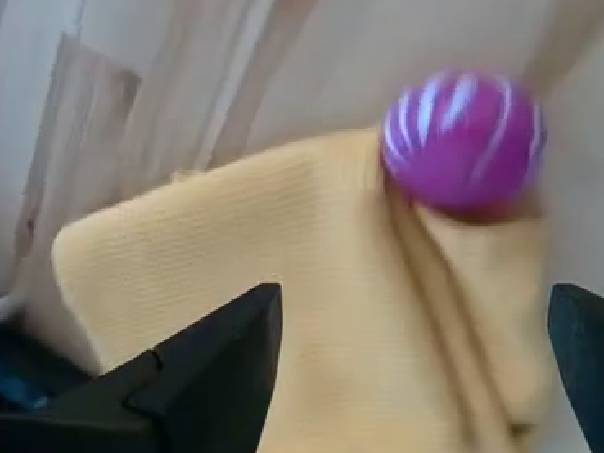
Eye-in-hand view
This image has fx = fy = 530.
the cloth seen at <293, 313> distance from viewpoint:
23.3 cm
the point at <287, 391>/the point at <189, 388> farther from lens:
the point at <287, 391>
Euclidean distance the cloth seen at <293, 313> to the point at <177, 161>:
9.2 cm
